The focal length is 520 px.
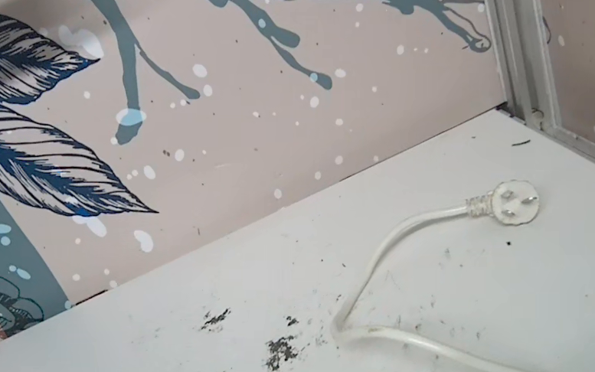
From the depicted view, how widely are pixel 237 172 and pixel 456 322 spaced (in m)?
0.325

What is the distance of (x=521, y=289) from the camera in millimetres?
334

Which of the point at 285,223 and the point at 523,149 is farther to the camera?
the point at 285,223

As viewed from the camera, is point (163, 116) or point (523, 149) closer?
point (523, 149)

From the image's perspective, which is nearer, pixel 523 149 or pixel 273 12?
pixel 523 149

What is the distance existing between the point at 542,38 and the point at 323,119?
23.6 cm

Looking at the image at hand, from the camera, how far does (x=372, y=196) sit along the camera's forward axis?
513mm

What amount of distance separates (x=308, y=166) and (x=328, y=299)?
22.1 cm

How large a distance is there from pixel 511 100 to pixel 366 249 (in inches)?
10.97

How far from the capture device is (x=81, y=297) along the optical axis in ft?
1.980

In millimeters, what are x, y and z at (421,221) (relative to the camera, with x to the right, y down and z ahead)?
(104, 30, 439)

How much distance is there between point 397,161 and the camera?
556 mm

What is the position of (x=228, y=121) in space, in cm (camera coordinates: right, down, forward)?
(-7.6, -6.4, 57.1)

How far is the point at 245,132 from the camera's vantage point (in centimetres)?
57.7

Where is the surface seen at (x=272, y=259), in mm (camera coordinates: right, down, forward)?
(-25, 68, 488)

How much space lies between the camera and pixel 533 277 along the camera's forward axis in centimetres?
33.9

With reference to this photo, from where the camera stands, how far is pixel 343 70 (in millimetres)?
570

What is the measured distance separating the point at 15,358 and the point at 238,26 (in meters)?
0.400

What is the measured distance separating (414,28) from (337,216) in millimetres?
210

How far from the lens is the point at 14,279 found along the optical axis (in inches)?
23.10

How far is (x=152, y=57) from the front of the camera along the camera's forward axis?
54.0 centimetres
